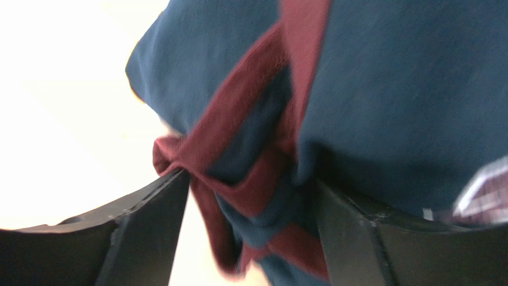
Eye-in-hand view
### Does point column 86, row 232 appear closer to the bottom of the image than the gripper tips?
Yes.

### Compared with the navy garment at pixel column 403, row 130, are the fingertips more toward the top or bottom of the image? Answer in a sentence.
The fingertips are closer to the bottom edge than the navy garment at pixel column 403, row 130.

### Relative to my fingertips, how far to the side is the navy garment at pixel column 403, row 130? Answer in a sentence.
Measured sideways from the fingers, the position of the navy garment at pixel column 403, row 130 is 5.0 centimetres right.

